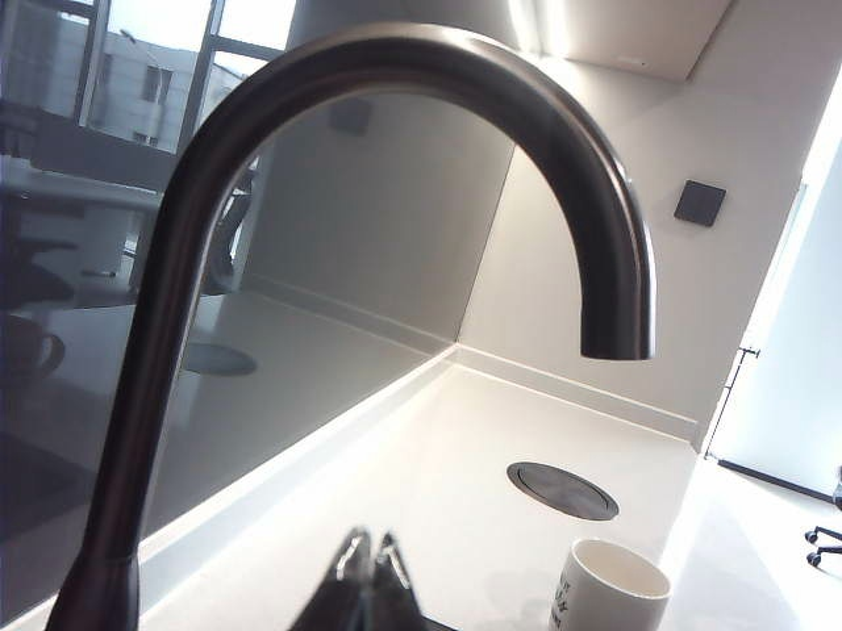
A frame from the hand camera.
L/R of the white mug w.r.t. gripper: right
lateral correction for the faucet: right
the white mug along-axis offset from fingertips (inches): 10
